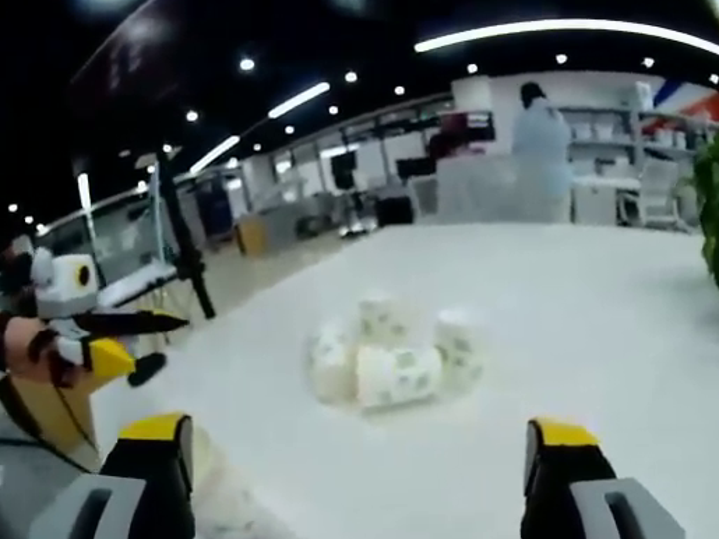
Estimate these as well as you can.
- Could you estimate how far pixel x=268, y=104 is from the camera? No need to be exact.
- 4.2 m.
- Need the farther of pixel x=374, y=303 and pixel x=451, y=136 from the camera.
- Pixel x=451, y=136.
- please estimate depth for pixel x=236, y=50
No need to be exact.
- 2.5 m.
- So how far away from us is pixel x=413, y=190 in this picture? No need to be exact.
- 2.1 m.
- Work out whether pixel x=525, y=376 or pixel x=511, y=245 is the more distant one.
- Pixel x=511, y=245.
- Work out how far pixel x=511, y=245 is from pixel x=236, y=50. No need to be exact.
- 3.6 m.
